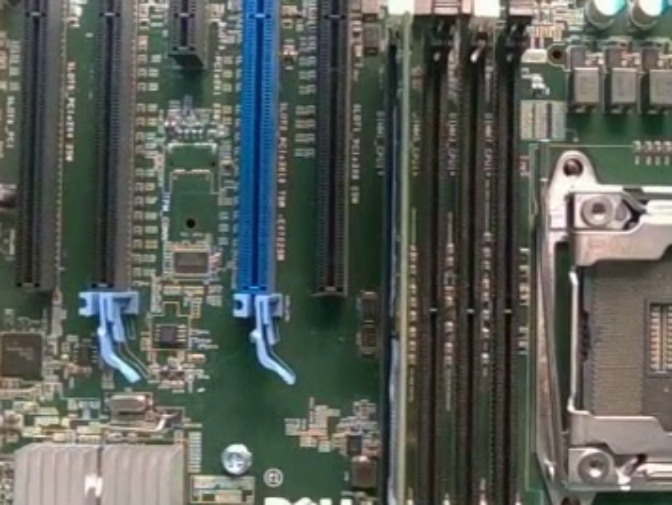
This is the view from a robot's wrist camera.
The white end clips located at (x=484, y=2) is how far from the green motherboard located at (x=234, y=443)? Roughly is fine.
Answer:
0.14 m.
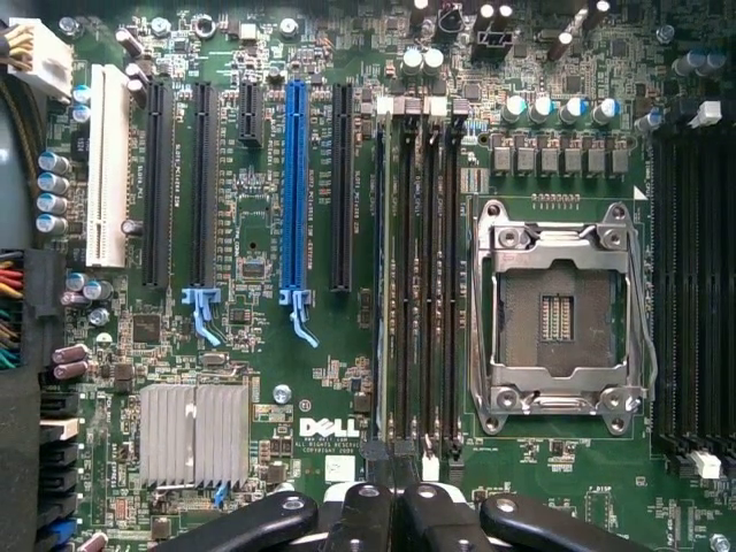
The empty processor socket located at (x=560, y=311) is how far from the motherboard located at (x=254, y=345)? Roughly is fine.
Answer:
0.14 m.
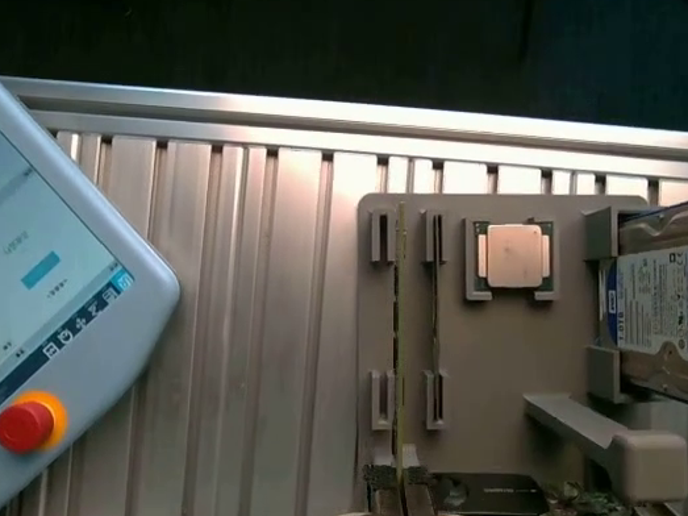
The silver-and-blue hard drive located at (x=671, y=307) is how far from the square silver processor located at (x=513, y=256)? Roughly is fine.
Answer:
0.10 m.
